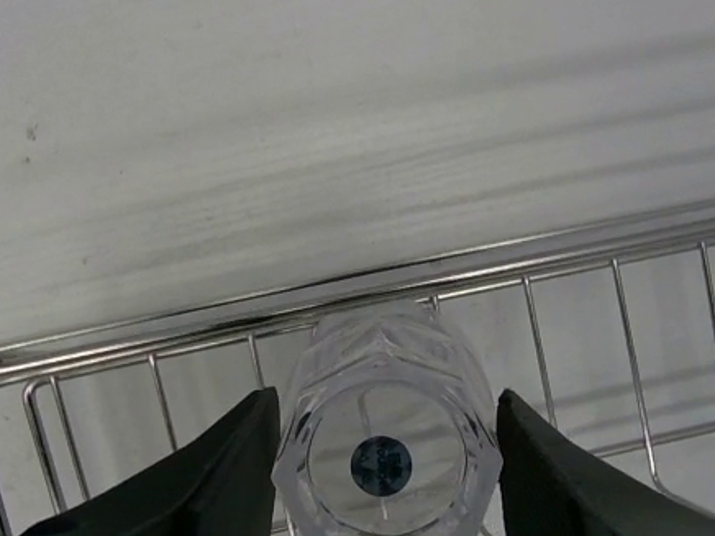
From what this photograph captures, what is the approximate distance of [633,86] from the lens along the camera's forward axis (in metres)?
0.227

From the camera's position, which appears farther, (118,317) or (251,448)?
(118,317)

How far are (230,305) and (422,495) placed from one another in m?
0.115

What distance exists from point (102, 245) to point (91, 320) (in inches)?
1.03

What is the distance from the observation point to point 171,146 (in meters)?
0.222

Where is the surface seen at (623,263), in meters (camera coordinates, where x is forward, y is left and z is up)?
(0.231, -0.097, 0.002)

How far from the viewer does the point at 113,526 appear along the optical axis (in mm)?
66

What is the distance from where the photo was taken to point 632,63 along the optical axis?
0.743ft

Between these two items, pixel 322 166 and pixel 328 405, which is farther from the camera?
pixel 322 166

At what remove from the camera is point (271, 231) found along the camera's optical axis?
225 mm

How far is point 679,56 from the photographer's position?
0.744 ft

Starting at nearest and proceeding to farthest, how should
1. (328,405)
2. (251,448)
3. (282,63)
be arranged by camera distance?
(251,448) < (328,405) < (282,63)

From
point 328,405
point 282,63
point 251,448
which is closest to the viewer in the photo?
point 251,448

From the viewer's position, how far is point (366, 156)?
22.5 cm

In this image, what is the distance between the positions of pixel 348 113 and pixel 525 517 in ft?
0.523

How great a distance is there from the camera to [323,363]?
14.2 cm

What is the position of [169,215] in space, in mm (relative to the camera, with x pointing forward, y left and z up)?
(223, 63, 18)

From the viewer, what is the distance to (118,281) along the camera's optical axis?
22.4 cm

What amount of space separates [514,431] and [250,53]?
164mm

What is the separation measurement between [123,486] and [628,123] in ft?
0.679

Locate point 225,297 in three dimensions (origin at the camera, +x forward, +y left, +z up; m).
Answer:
(0.226, 0.045, -0.010)

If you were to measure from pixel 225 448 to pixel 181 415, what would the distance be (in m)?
0.136

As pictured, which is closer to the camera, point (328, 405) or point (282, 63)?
point (328, 405)
